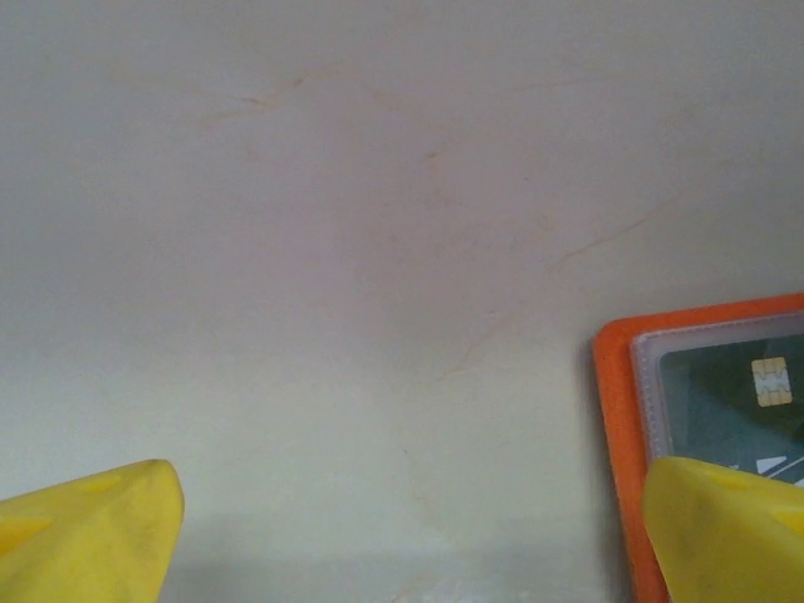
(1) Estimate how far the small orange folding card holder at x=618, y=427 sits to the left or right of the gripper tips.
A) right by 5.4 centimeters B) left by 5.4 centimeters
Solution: A)
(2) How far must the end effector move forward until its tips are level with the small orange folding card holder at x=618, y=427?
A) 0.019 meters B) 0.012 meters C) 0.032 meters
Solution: C)
